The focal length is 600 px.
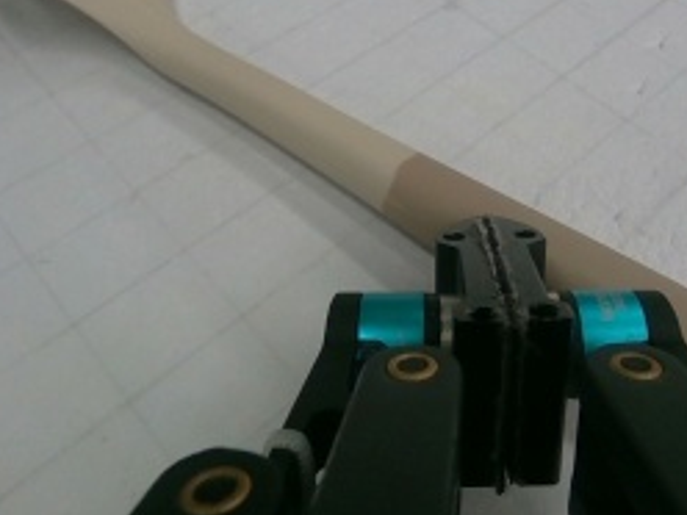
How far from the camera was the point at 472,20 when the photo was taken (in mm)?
156

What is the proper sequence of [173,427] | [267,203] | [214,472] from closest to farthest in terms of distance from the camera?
[214,472] → [173,427] → [267,203]

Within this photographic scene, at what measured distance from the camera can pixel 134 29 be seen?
0.156 meters

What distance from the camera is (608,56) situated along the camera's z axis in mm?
146

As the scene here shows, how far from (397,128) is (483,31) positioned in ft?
0.134

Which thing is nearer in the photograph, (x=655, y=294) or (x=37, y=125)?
(x=655, y=294)

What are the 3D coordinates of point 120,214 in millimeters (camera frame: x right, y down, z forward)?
(-46, -9, 132)

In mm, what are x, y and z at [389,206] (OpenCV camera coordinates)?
(10, -11, 124)

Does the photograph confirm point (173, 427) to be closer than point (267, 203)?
Yes

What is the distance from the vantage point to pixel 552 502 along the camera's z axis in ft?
0.309

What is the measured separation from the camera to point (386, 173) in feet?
0.409

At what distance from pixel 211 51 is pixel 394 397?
4.54 inches

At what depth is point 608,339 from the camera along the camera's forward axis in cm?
7.0

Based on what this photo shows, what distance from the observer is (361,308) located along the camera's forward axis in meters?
0.078

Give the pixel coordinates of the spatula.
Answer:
[283, 112]

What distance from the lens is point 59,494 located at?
104 mm

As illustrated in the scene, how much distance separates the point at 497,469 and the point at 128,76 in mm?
127

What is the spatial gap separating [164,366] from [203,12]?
0.099 m
